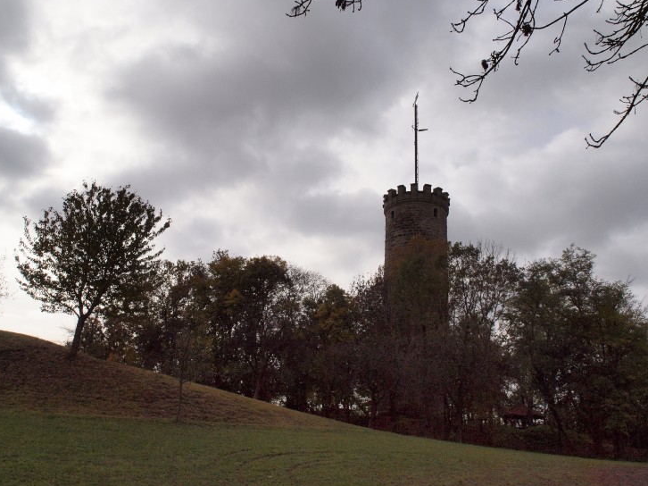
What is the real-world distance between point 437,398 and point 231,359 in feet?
54.5

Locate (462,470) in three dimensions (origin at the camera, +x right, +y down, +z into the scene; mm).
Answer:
(3706, 6069, 13711)

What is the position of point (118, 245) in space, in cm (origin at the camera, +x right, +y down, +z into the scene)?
(-1014, 12, 2516)

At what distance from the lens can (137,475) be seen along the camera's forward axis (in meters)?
9.99

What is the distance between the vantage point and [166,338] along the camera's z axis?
40.7 meters

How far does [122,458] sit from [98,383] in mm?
12833

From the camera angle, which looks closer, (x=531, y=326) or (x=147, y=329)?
(x=531, y=326)

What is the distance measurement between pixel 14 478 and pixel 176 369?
13.9 m

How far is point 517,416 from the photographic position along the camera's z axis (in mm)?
36870

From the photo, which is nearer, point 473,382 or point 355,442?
point 355,442

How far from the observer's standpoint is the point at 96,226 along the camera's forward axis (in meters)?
25.1

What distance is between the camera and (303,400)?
135ft

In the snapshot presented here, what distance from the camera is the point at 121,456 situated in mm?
11857

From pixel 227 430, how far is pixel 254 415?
457 cm

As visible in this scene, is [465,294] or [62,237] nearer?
[62,237]

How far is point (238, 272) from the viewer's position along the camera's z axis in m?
42.1

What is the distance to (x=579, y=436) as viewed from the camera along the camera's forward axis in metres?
31.8

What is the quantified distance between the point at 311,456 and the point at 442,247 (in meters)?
27.0

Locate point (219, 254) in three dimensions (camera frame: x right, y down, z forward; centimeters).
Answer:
(-937, 101, 4567)

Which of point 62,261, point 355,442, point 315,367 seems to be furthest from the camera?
point 315,367

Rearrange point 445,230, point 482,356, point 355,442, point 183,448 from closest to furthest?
point 183,448 → point 355,442 → point 482,356 → point 445,230

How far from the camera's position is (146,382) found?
2491 centimetres

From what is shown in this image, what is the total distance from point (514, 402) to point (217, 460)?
24238mm
